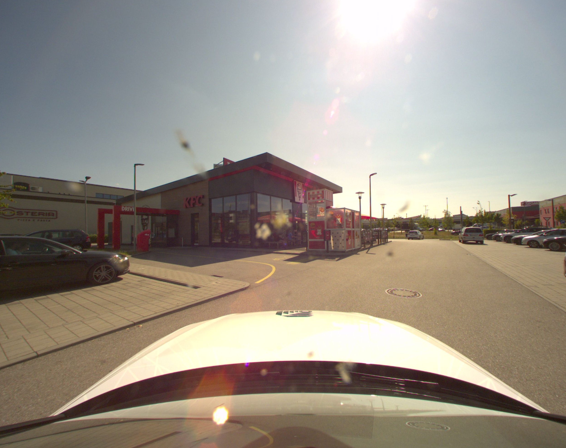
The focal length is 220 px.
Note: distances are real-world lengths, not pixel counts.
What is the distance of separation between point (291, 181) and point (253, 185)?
5103mm

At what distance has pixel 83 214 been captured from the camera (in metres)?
34.8

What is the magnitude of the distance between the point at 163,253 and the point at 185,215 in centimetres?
689

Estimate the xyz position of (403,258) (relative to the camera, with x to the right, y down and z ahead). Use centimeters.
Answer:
(597, 168, 1075)

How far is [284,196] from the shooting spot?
19373 mm

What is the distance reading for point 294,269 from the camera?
8081 millimetres

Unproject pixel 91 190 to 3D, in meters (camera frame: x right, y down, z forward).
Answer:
(-32.23, -5.60, 38.63)

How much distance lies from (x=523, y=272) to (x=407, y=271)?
13.3 ft

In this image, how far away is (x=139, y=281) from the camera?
270 inches

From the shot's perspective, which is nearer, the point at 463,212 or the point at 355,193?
the point at 355,193

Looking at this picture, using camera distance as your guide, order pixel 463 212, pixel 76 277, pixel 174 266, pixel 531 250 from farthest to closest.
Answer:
pixel 463 212 > pixel 531 250 > pixel 174 266 > pixel 76 277

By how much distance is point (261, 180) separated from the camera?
16924 millimetres

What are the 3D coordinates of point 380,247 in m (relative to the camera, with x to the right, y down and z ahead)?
(7.49, 1.78, 16.70)

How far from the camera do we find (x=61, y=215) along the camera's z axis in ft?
108

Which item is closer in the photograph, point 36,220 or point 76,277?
point 76,277

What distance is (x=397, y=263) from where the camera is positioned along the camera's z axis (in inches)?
363

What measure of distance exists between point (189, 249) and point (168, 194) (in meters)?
8.37

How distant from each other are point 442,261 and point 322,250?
19.7 feet

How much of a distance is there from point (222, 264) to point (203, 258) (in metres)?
2.49

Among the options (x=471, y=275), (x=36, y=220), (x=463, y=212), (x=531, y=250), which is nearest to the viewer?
(x=471, y=275)

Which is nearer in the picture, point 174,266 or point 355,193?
point 174,266

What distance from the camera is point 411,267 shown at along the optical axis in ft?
27.6

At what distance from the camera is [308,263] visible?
372 inches
